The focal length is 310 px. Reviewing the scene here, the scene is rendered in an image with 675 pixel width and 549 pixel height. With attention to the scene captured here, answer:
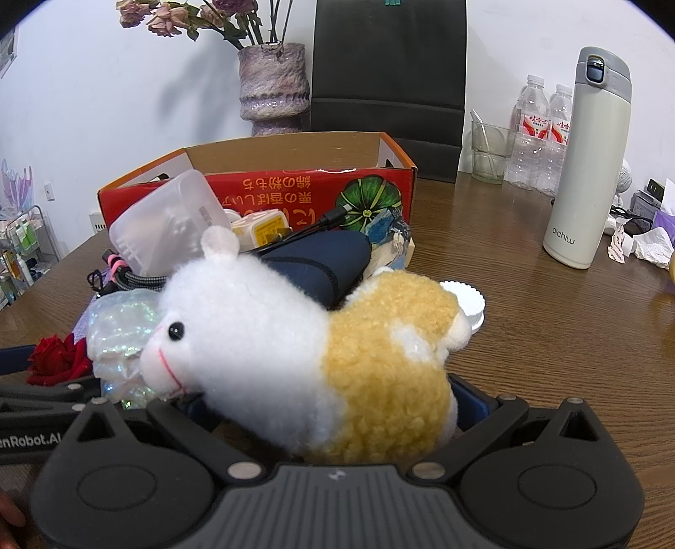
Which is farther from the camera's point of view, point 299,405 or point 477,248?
point 477,248

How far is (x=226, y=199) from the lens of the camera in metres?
0.251

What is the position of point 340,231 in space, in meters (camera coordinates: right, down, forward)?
(0.001, -0.053, 0.227)

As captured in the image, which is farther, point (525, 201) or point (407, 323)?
point (525, 201)

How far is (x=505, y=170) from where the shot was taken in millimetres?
475

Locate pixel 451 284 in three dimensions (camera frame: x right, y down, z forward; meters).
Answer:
(0.075, -0.013, 0.199)

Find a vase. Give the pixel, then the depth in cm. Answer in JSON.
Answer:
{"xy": [274, 85], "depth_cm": 43.0}

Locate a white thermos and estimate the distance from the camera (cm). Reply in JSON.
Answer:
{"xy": [586, 168], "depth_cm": 20.2}

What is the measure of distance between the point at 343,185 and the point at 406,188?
0.165 feet

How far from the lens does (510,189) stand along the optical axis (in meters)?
0.469

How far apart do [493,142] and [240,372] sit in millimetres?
578

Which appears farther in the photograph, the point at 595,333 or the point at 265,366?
the point at 595,333

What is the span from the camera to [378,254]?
21.9 cm

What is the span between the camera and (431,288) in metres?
0.120

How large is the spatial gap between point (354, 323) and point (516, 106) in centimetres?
58.5

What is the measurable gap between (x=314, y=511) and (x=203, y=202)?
0.679 feet

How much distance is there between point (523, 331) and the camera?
0.618 feet

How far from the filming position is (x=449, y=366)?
16.7 cm

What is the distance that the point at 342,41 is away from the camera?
374 mm

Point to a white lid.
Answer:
[468,304]
